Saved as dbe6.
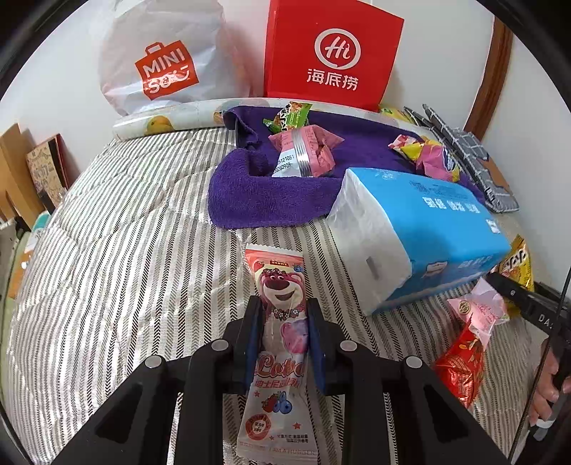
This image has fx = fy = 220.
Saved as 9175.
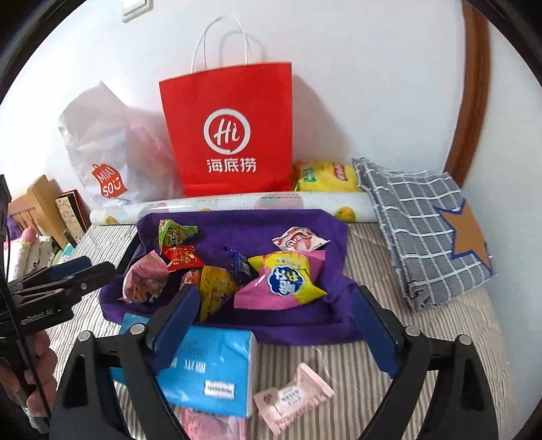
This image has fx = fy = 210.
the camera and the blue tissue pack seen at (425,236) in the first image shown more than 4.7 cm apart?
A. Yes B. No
A.
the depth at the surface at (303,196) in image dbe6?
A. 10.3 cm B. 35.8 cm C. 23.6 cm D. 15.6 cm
D.
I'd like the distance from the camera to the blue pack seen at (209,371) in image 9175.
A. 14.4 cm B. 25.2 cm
A.
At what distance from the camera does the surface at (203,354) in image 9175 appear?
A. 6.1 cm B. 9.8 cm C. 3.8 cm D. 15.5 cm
D.
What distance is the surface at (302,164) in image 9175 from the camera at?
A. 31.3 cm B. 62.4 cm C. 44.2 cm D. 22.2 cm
C.
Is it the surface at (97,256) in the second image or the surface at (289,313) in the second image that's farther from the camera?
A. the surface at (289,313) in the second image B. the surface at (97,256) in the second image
B.
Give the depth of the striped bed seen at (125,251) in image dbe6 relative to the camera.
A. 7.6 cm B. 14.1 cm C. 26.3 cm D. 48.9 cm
B.
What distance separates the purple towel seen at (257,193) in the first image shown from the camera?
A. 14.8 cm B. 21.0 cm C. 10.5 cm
A.
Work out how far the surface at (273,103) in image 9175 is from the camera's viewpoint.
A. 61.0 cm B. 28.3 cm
B.
